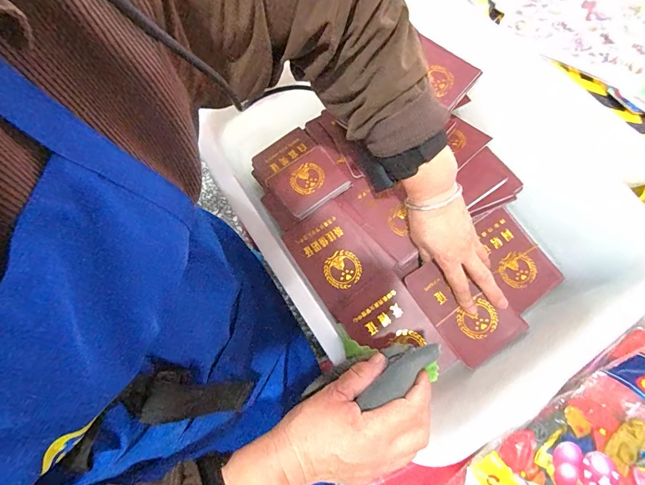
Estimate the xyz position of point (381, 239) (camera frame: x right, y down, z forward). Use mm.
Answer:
(75, -4, 462)

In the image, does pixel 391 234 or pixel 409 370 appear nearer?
pixel 409 370

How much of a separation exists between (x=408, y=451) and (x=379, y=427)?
0.137 ft

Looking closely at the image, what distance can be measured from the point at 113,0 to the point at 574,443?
1.513ft

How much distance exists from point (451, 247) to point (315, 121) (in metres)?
0.266

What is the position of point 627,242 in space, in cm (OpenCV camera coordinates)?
(32.7, 0.0, 39.1)

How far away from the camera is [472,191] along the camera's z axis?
462 mm

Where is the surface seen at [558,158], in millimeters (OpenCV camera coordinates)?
(295, -105, 456)

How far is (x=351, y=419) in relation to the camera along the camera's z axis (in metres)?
0.282

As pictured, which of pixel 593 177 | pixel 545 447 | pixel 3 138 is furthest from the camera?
pixel 593 177

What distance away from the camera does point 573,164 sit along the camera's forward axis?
446 mm

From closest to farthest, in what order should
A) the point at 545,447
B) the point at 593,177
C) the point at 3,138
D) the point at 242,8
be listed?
the point at 3,138, the point at 242,8, the point at 545,447, the point at 593,177

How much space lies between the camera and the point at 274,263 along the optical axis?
14.83 inches

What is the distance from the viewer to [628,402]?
0.355 metres

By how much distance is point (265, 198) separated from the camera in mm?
490

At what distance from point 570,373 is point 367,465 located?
226mm

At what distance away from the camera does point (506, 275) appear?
1.581ft

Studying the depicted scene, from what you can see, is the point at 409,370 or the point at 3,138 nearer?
the point at 3,138

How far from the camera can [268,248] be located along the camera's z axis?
0.382 meters

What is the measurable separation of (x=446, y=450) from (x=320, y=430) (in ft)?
0.439

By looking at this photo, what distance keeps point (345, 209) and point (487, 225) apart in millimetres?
195

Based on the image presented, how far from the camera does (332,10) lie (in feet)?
0.827

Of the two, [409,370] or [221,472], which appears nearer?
[221,472]
